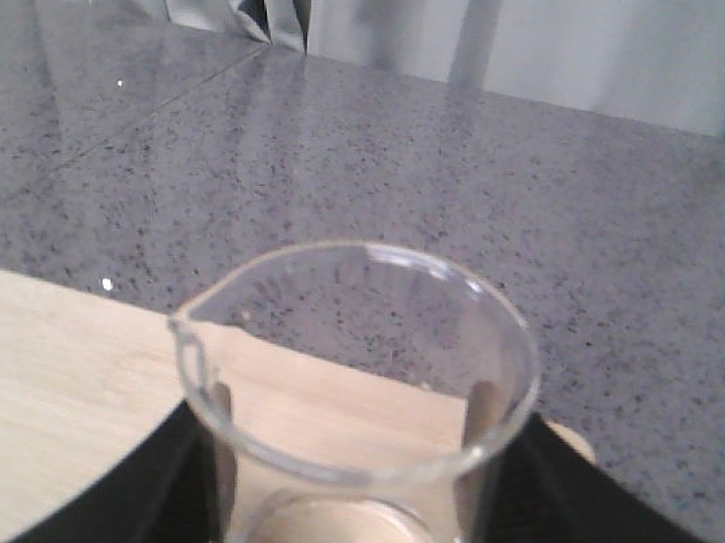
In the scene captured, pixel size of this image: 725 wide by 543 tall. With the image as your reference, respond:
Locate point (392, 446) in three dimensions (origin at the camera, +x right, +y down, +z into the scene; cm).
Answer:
(0.6, 3.5, 13.3)

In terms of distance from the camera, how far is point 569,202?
32.2cm

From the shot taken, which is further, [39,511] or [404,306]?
[39,511]

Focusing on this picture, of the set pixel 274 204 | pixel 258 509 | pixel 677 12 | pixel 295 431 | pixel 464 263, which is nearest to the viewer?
pixel 258 509

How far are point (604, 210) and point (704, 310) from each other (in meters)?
0.080

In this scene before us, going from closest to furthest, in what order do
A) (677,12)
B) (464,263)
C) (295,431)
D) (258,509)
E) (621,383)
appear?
(258,509), (295,431), (621,383), (464,263), (677,12)

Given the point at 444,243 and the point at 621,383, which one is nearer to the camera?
the point at 621,383

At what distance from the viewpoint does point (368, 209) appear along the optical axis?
290mm

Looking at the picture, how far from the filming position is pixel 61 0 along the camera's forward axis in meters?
0.506

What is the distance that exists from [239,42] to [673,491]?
1.341 ft

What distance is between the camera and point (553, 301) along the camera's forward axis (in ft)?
0.811

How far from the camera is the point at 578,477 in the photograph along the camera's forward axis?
3.29 inches

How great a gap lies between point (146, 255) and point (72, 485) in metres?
0.116

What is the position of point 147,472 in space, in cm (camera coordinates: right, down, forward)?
(-2.7, 2.5, 8.4)

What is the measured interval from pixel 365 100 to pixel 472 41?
113 mm

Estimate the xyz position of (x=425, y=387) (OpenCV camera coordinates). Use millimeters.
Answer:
(11, 20, 117)

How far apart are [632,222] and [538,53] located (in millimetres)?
196

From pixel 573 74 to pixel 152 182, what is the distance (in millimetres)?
302

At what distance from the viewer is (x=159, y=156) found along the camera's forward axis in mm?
307

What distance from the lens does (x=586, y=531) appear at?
0.072 metres

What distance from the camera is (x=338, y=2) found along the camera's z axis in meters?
0.452

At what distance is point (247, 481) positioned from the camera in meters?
0.083

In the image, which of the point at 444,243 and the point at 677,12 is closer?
the point at 444,243
